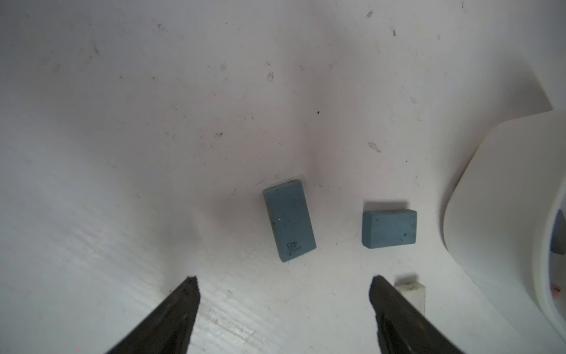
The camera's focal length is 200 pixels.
<question>Suppose the blue eraser located at (286, 202) was accidentally set down in the plain white eraser located at (413, 290)'s spot. To return it, should it go right or left in this view?</question>
<answer>left</answer>
<question>Suppose a bug flipped the camera feed horizontally. Would the blue eraser located at (286, 202) then show up to the right or left of the plain white eraser located at (413, 290)?</question>
<answer>right</answer>
